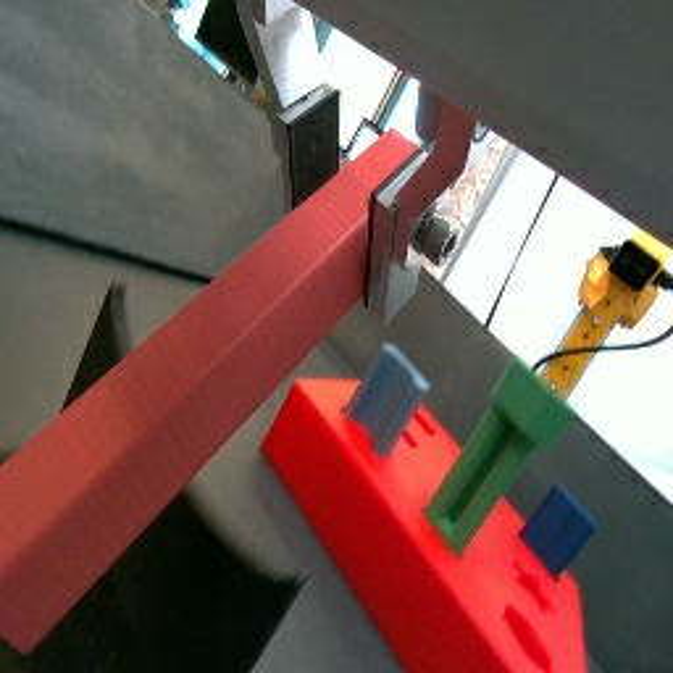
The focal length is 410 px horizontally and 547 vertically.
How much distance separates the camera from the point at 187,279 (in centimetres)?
43.1

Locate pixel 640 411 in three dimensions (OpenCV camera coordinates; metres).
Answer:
(1.150, 0.209, 1.501)

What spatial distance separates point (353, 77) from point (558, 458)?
13.128 ft

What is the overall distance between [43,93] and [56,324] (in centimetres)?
15.8

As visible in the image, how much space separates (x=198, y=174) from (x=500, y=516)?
1.351 feet

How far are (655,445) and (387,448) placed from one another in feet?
5.391

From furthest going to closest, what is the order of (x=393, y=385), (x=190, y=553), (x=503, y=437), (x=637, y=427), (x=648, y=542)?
(x=637, y=427) > (x=648, y=542) > (x=393, y=385) > (x=503, y=437) > (x=190, y=553)

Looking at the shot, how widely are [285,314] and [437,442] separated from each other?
333 millimetres

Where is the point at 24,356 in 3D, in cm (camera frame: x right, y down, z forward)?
(-16.6, 0.8, 22.2)

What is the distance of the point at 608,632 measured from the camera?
0.430 m

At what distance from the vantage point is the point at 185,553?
14.3cm

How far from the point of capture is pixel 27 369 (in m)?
0.217

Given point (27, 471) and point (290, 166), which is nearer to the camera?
point (27, 471)

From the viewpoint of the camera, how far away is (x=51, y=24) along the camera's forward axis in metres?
0.329

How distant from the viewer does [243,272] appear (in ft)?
0.398

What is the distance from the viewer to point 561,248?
1086 millimetres

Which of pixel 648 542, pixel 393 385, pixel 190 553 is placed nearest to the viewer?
pixel 190 553

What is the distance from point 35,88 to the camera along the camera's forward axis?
312 mm

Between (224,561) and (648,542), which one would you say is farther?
(648,542)

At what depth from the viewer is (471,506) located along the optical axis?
264 millimetres

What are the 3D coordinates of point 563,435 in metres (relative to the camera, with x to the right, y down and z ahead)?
(0.274, 0.087, 0.475)

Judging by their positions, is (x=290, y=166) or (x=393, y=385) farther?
(x=393, y=385)

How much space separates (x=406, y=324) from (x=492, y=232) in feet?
0.651
